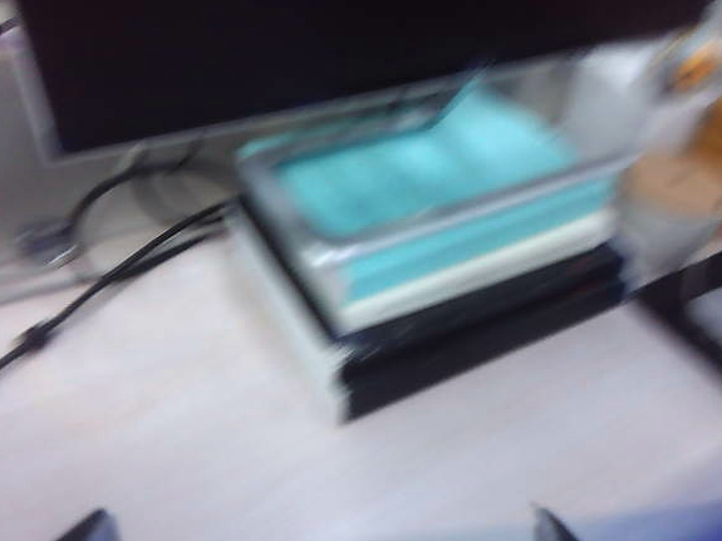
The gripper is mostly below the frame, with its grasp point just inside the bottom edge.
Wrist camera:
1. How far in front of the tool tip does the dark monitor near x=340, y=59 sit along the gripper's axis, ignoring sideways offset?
0.294 meters
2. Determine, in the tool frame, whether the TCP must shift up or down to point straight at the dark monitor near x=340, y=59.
up
